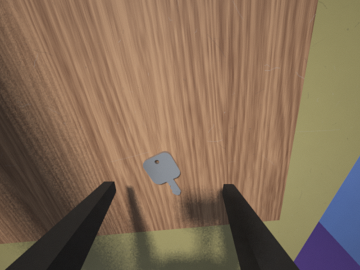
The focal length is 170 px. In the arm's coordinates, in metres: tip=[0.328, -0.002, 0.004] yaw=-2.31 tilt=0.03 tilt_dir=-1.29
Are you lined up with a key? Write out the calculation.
Key: pixel (163, 169)
Spot straight below the gripper: (170, 170)
Error right in the image ≈ -0.006 m
Error up in the image ≈ 0.000 m
Image right, in the arm's axes = (cos(yaw), sin(yaw)) = (cos(-2.31), sin(-2.31)) = (-0.674, -0.739)
Image up, in the arm's axes = (-sin(yaw), cos(yaw)) = (0.739, -0.674)
Move = error right · image right + error up · image up = -0.006 · (-0.674, -0.739) + 0.000 · (0.739, -0.674) = (0.004, 0.004) m
Target = tip + move = (0.328, -0.002) + (0.004, 0.004) = (0.332, 0.002) m
Distance to move = √(0.004² + 0.004²) = 0.006 m
Lined up (within 0.02 m)? 0.006 < 0.02, so yes
